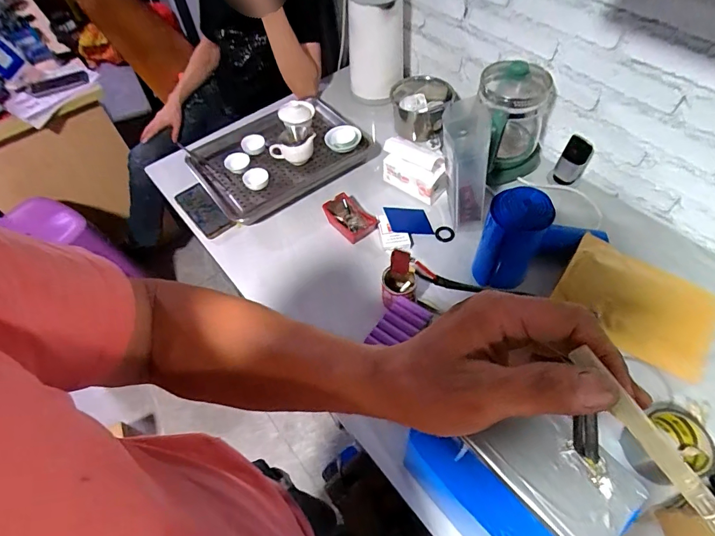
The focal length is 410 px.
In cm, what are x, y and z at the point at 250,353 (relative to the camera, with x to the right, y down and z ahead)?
(-8.3, 6.6, 31.9)

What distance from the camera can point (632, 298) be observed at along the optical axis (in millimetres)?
721

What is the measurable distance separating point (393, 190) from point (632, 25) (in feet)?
1.673

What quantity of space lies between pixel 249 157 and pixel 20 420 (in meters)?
0.853

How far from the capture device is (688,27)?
2.059 ft

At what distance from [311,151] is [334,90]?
30.1 cm

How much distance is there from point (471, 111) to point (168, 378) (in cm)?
71.4

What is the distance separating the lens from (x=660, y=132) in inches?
29.67

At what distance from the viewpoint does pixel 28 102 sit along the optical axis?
1.374 metres

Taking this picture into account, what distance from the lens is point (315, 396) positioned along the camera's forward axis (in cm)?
30.2

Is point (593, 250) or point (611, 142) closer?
point (593, 250)

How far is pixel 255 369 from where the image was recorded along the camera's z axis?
0.311 m

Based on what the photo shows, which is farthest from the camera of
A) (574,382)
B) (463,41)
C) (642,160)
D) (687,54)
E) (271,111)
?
(271,111)

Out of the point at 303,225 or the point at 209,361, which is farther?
the point at 303,225

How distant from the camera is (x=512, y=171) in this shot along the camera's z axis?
91.6 centimetres

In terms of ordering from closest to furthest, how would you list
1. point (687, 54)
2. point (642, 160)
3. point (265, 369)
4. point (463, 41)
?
point (265, 369) < point (687, 54) < point (642, 160) < point (463, 41)

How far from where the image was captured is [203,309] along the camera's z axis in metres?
0.345

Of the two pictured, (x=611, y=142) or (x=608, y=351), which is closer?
(x=608, y=351)

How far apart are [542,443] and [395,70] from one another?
995 millimetres

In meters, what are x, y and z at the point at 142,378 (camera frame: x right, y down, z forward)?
(-0.189, 0.097, 0.362)

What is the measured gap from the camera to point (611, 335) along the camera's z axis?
27.22 inches

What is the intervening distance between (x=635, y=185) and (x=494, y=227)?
1.246 ft

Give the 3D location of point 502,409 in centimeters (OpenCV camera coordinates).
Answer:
(7.3, 7.2, 20.9)
